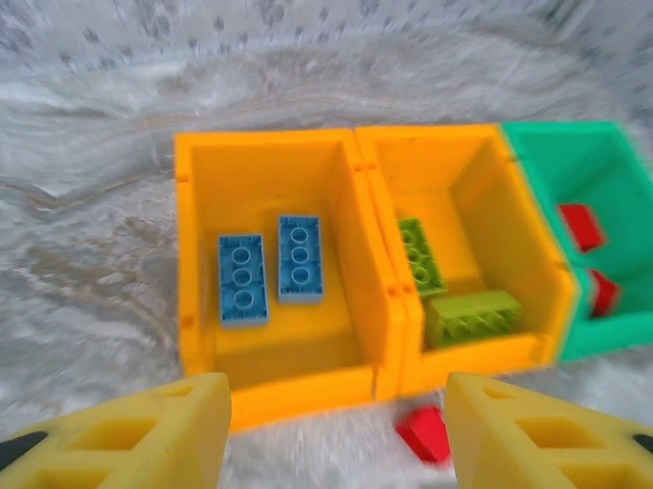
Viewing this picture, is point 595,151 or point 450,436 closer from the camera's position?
point 450,436

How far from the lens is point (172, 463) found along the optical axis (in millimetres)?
64

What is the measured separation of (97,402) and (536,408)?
10.38 inches

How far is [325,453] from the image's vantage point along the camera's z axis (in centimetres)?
25.9

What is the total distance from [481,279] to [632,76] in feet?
1.380

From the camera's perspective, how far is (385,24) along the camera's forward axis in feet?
1.573

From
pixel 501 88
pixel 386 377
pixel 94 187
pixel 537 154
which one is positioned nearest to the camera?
pixel 386 377

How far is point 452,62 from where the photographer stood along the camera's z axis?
46.4 centimetres

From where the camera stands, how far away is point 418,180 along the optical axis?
0.342 meters

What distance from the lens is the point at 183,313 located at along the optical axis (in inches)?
8.12

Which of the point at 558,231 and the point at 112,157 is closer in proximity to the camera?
the point at 558,231

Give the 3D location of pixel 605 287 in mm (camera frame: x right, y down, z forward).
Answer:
(228, 35, 329)

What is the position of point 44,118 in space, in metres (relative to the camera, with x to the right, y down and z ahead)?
(-0.240, -0.106, 0.331)

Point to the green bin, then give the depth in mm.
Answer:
(571,138), 333 mm

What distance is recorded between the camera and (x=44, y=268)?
0.277 metres

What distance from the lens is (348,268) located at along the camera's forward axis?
28.9cm

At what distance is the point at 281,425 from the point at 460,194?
9.37 inches

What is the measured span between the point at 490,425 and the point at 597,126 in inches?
14.18
